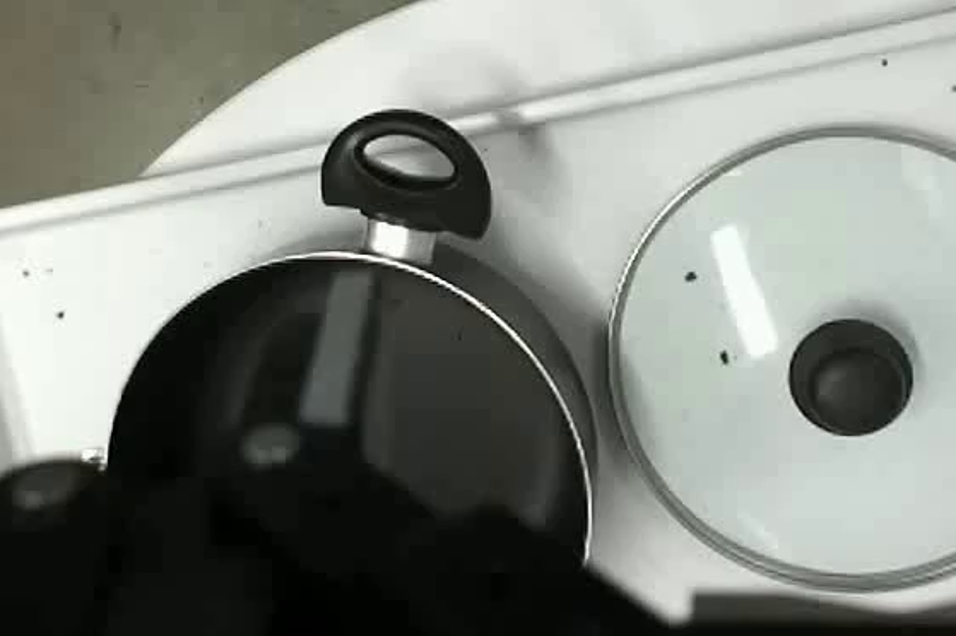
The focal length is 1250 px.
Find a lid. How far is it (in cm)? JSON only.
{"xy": [852, 289], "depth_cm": 66.2}
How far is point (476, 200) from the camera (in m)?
0.588
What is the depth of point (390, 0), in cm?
148.6
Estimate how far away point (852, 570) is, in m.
0.686
